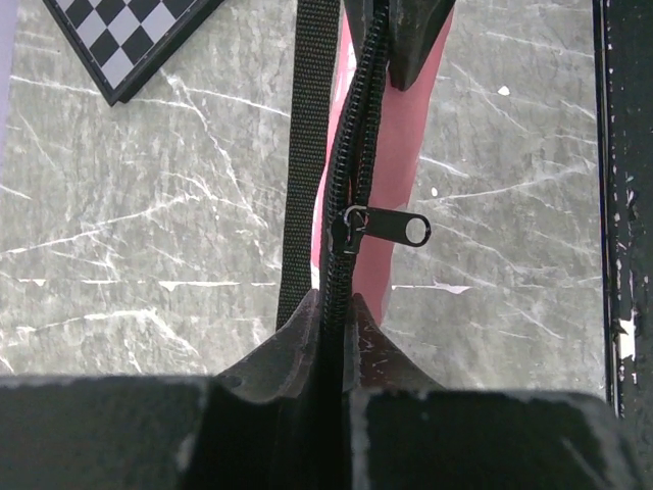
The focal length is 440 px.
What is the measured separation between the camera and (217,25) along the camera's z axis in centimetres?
50.1

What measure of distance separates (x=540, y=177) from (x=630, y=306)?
0.123m

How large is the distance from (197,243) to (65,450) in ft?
1.515

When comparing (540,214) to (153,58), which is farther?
(153,58)

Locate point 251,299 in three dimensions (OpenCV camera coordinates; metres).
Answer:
(-0.074, 0.055, 0.448)

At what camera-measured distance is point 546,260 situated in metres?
0.349

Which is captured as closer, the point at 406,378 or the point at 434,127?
the point at 406,378

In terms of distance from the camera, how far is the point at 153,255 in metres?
0.499

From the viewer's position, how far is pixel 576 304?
33.7cm

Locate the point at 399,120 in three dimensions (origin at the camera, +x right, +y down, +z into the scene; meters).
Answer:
(0.021, -0.036, 0.128)

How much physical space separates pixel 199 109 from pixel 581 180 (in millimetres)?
391

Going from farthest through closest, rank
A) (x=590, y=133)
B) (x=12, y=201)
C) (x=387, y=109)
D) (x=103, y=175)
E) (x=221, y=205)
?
1. (x=12, y=201)
2. (x=103, y=175)
3. (x=221, y=205)
4. (x=590, y=133)
5. (x=387, y=109)

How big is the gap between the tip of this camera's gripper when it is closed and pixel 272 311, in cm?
29.7

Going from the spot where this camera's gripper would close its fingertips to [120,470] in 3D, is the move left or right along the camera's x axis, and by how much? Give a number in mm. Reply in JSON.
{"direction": "left", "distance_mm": 19}

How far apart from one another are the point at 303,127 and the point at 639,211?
0.960 feet

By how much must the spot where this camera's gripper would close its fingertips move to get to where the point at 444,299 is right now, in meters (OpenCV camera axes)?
(0.098, 0.029, 0.227)

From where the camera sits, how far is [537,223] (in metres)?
0.354

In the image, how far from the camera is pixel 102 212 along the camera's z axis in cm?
53.4

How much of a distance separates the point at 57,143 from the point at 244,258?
0.314 metres

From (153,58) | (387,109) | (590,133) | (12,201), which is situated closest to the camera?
(387,109)

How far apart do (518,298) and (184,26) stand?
447 mm

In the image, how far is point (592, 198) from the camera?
340 mm

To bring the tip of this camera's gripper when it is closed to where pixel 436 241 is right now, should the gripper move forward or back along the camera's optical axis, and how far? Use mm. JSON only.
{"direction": "forward", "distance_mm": 235}

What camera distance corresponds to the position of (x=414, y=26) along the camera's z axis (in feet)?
0.333

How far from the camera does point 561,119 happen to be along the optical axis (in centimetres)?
35.5

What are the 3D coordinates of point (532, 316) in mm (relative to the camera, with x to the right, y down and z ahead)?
(169, 59, 348)

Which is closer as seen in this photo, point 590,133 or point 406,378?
point 406,378
